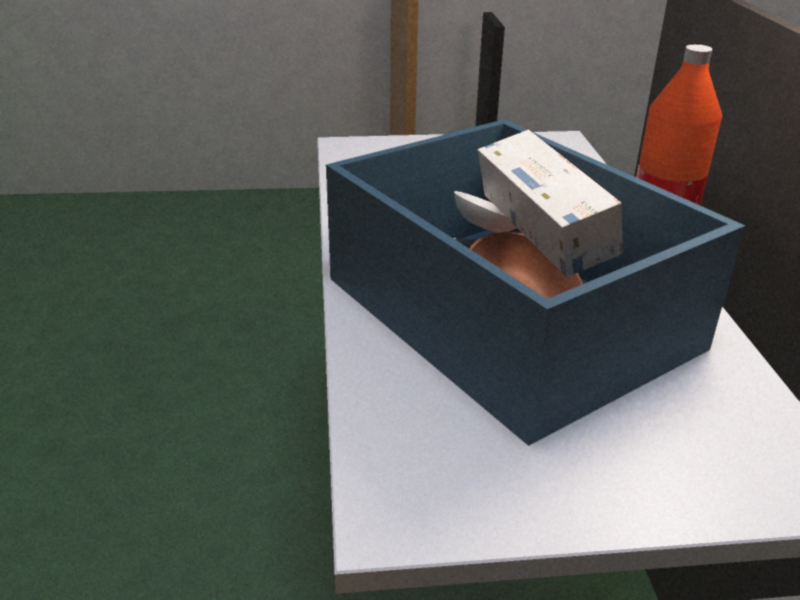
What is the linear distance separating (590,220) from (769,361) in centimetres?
51.7

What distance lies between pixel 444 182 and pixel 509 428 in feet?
1.362

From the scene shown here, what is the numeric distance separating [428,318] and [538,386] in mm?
177

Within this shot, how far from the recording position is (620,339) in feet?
2.710

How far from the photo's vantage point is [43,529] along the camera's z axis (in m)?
1.773

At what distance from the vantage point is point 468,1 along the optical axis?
2959mm

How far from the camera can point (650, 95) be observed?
1566 mm

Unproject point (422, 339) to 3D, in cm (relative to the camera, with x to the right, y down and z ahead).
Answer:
(2.7, 4.7, 93.0)

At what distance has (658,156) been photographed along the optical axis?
1.002 meters

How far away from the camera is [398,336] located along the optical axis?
977mm

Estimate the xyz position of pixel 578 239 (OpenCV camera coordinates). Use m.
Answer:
(0.194, -0.066, 0.858)

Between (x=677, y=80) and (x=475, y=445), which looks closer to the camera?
(x=475, y=445)

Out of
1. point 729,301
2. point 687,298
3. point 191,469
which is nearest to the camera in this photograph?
point 687,298

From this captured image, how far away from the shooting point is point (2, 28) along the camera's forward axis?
2880 mm

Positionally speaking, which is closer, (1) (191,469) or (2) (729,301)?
(2) (729,301)

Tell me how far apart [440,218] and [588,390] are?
40.0cm

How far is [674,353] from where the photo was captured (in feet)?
2.991
